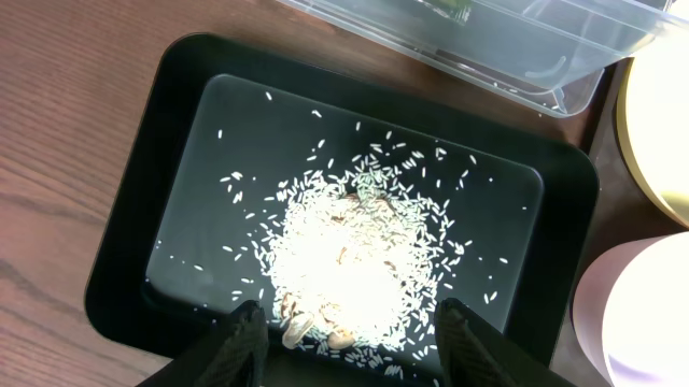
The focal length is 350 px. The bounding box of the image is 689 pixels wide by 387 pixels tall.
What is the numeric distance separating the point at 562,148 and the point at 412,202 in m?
0.10

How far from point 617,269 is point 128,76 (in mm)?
341

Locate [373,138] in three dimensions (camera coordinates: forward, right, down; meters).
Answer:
(0.241, 0.018, -0.039)

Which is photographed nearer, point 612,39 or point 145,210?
point 612,39

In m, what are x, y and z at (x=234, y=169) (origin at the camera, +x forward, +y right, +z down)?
(0.238, -0.077, -0.017)

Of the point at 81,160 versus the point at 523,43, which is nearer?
the point at 523,43

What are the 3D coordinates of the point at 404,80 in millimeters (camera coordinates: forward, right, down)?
(245, 40, -80)

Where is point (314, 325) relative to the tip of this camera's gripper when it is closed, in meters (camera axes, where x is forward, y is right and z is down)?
(0.138, -0.021, 0.054)

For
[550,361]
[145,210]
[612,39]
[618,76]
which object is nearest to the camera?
[612,39]

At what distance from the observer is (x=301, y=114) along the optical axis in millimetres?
240

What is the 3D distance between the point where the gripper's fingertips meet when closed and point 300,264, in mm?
143

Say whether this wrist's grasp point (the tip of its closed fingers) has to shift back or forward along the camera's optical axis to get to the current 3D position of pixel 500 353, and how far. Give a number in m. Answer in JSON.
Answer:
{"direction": "back", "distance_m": 0.032}

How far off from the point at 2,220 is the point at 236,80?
18.7 centimetres

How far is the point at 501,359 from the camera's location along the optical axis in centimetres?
6.1

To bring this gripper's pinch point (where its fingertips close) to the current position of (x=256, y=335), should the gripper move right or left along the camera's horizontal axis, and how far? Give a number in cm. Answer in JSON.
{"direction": "left", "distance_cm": 2.2}

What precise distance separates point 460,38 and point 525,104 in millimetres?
67

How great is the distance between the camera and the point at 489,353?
6.4 cm

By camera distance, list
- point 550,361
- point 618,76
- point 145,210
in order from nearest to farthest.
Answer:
point 550,361, point 145,210, point 618,76

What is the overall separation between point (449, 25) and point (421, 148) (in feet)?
0.27

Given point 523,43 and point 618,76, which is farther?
point 618,76

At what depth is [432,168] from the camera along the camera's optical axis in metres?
0.24

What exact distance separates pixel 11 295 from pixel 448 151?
314 mm

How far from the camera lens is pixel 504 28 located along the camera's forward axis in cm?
19.8

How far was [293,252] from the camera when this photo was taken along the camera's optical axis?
9.27 inches

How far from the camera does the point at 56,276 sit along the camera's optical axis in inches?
9.32

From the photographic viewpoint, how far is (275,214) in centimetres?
23.7

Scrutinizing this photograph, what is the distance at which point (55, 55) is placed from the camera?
0.795 feet
